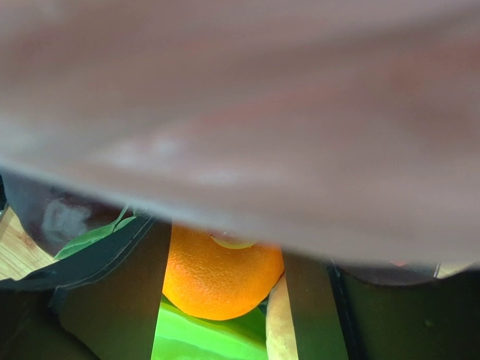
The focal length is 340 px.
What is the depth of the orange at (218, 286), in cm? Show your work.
Physical size: about 3.7 cm
Edge pixels: (211, 319), (228, 247)
Size in the image = sqrt((228 - 211)^2 + (319 - 247)^2) = 74 px
Distance from the camera = focal length * physical size / size in the image = 340 * 3.7 / 74 = 17.0 cm
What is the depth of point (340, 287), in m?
0.077
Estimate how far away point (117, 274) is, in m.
0.084
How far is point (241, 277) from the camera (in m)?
0.159
